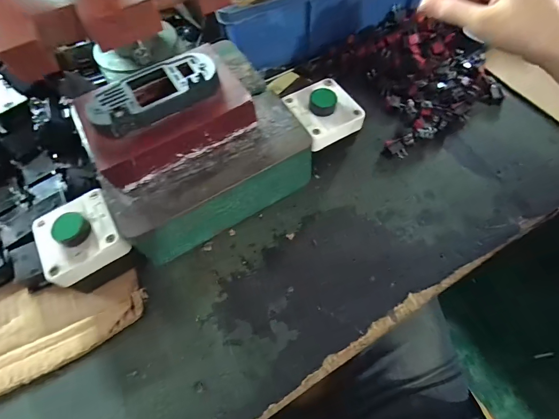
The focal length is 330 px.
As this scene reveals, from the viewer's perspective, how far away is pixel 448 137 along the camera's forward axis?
383mm

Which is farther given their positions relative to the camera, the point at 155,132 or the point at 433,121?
the point at 433,121

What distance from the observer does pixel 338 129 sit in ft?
1.098

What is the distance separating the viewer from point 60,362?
0.942ft

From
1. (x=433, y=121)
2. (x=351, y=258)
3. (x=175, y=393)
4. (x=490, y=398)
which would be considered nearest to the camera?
(x=175, y=393)

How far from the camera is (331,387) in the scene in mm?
429

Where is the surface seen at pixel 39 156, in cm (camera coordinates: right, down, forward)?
(-26.2, -5.7, 35.7)

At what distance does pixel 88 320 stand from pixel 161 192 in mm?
138

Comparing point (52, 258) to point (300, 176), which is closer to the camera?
point (52, 258)

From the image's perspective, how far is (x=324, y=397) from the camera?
42.4 centimetres

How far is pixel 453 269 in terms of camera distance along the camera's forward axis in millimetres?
314

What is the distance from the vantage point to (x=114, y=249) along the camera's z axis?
0.286m

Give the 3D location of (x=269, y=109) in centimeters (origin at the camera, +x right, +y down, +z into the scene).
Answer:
(-1.1, -10.2, 33.6)

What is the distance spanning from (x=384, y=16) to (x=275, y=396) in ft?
1.534

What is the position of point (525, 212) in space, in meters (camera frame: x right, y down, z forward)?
(0.249, 0.003, 0.332)

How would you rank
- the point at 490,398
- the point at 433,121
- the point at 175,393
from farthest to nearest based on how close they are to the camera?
the point at 490,398, the point at 433,121, the point at 175,393

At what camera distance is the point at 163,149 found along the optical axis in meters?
0.283

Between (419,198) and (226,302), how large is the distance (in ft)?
0.746

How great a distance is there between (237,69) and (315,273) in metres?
0.237

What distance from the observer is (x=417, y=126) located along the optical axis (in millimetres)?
382

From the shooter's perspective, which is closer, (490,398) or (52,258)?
(52,258)

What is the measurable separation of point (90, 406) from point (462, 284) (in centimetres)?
107.3

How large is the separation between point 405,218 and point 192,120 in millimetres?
231
